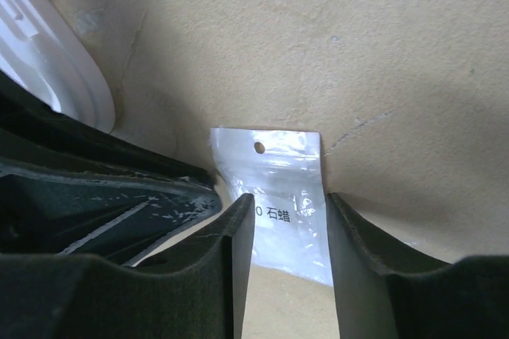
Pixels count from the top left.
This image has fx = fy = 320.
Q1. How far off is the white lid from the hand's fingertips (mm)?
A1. 161

